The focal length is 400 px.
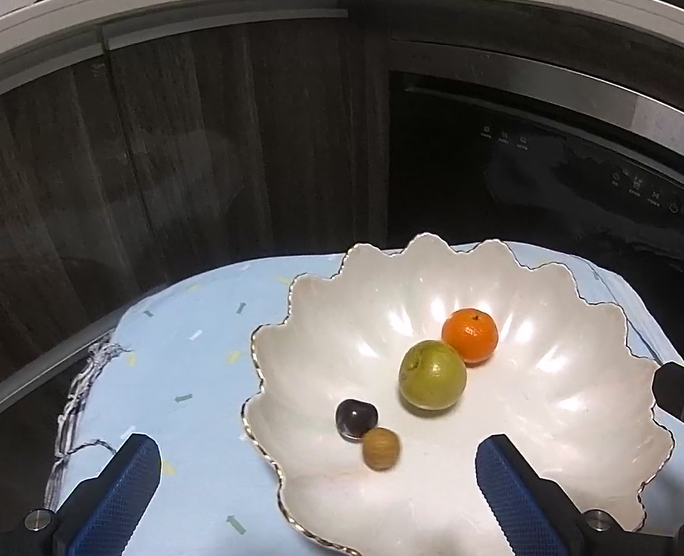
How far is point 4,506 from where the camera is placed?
0.367 metres

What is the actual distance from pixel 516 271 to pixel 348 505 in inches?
9.16

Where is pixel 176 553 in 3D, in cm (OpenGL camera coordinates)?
(-10.1, -16.8, -18.5)

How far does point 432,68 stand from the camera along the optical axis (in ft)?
1.662

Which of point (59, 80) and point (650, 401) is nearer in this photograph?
point (650, 401)

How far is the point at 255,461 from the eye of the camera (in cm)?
24.4

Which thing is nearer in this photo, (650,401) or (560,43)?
(650,401)

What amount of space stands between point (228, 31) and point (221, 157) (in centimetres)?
16.7

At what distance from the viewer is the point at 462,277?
1.097 ft

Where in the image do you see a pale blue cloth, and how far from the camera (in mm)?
(194, 532), 198 mm

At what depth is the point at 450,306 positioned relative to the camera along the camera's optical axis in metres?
0.333

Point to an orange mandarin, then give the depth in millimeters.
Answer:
(470,334), 289 millimeters

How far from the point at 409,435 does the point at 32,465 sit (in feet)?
1.791

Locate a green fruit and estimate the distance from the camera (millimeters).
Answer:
(433, 375), 249 millimeters

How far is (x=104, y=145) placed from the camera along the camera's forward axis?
35.9cm

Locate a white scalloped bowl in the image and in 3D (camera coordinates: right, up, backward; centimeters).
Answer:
[566, 436], at (16.8, -11.0, -24.0)

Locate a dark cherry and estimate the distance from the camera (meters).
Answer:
(357, 419), 0.243 meters

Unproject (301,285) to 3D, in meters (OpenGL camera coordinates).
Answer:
(-0.030, -0.005, -0.295)

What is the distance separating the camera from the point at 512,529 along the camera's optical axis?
0.076 meters

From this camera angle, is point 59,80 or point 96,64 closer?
point 59,80

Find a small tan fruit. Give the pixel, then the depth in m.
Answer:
(380,450), 0.220 m

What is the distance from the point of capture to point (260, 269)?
424 mm

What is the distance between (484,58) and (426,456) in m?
0.475
